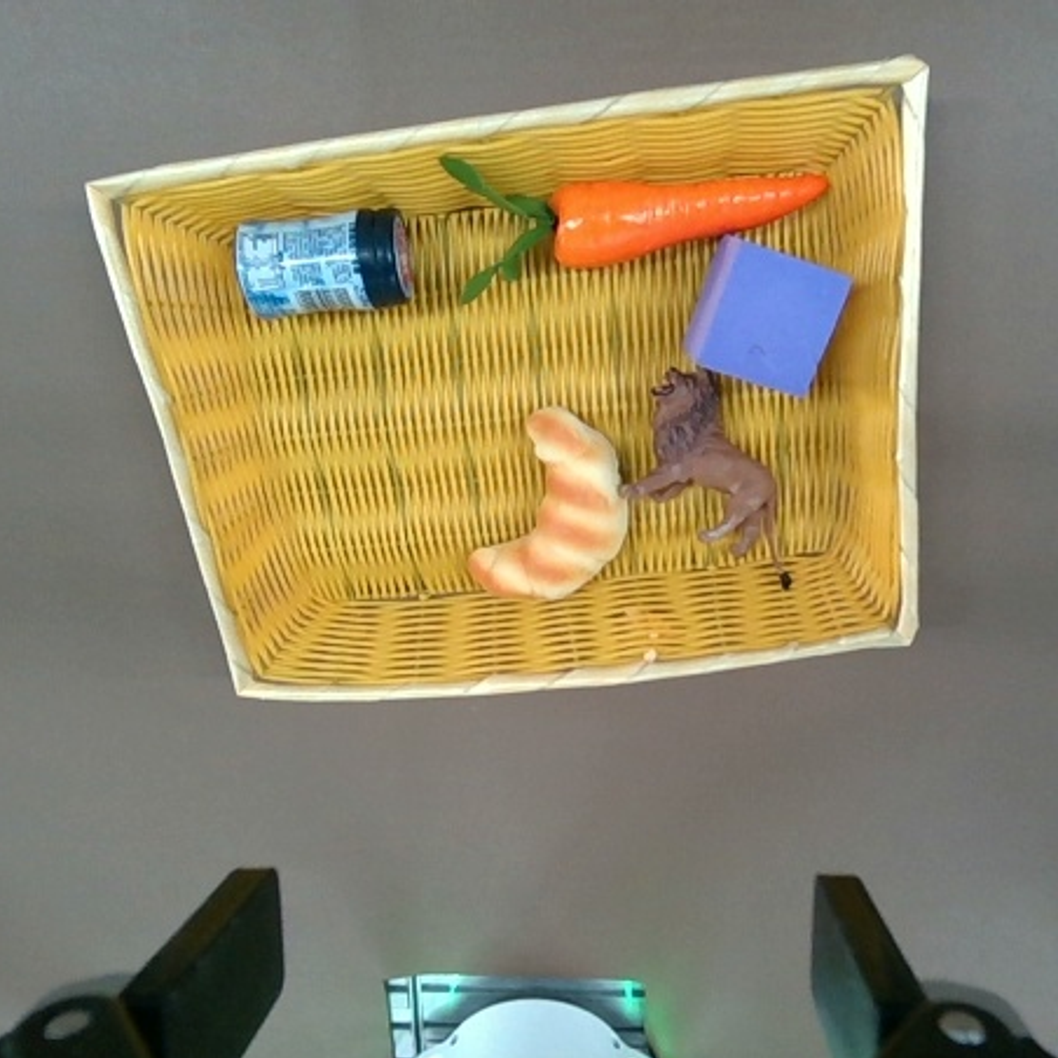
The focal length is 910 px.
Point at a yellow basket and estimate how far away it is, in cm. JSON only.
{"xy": [347, 445], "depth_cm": 52.3}
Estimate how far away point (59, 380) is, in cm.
51.4
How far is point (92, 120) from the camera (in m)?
0.465
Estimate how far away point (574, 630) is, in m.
0.528
